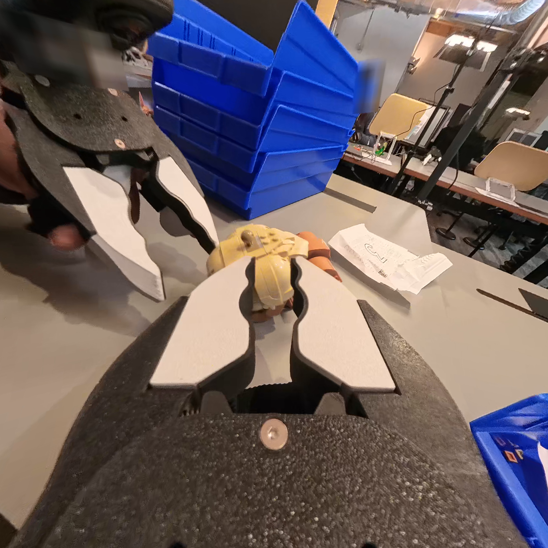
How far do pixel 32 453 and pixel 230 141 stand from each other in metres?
0.32

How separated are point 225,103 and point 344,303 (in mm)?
298

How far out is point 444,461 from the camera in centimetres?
5.0

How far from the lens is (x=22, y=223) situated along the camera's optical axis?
0.24 metres

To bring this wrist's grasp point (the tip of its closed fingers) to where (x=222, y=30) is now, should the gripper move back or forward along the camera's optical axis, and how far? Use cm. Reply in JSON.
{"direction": "forward", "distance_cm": 21.4}

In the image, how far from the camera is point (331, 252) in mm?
343

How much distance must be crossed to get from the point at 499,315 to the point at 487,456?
406 millimetres

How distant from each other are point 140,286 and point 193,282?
0.09 metres

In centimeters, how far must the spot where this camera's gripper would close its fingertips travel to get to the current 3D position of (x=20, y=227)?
27.8

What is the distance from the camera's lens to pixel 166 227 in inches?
8.94

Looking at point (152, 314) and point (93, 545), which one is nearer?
point (93, 545)

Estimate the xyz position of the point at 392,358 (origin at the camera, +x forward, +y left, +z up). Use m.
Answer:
(0.072, -0.037, -0.026)

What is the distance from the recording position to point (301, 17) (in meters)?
0.21

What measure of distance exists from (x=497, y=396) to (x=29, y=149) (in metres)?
0.52

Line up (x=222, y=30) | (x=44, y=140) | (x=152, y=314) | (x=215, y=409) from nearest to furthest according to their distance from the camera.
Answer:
1. (x=215, y=409)
2. (x=44, y=140)
3. (x=152, y=314)
4. (x=222, y=30)

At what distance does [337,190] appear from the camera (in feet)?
1.85

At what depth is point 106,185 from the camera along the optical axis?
0.14 meters

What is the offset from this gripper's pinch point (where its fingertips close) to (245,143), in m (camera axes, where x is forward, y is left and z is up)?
(0.131, 0.033, 0.147)

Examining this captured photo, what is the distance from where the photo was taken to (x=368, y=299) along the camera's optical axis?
11.07 inches

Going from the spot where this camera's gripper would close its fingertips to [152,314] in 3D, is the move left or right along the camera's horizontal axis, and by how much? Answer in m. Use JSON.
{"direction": "left", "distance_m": 0.104}

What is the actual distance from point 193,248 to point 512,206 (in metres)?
1.85

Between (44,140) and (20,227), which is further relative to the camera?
(20,227)

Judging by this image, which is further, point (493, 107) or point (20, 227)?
point (493, 107)

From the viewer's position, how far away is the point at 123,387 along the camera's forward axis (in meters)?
0.06

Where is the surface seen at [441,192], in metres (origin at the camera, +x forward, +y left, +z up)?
(1.522, -1.110, 0.541)

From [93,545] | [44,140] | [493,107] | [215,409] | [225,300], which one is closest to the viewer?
[93,545]

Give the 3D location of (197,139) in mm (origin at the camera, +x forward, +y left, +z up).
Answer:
(316, 105, 184)
